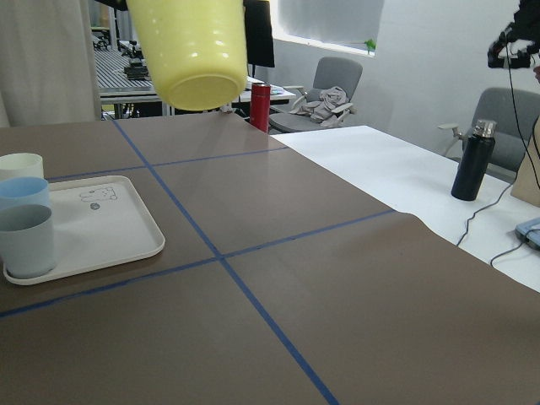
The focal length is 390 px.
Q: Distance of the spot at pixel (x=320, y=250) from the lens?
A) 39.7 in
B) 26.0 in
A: B)
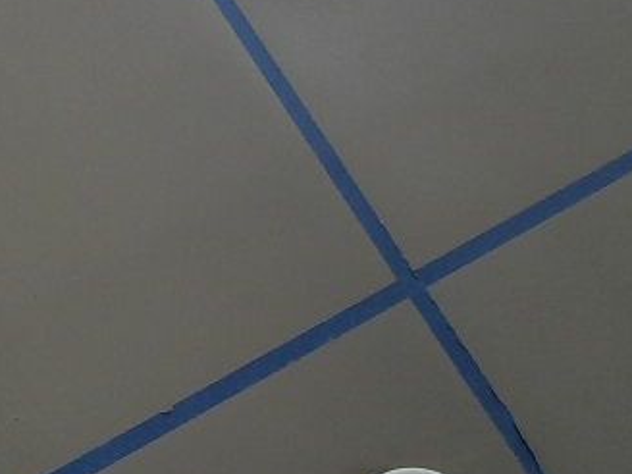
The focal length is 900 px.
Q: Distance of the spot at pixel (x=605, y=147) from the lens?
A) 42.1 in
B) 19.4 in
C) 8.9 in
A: B)
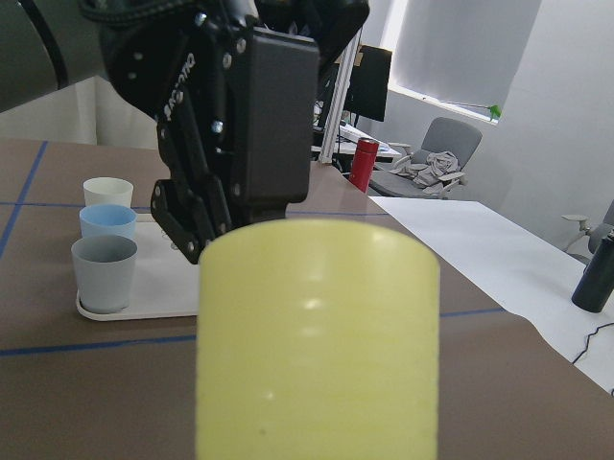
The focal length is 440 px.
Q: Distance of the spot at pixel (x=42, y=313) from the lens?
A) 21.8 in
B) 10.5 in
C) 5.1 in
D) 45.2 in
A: A)
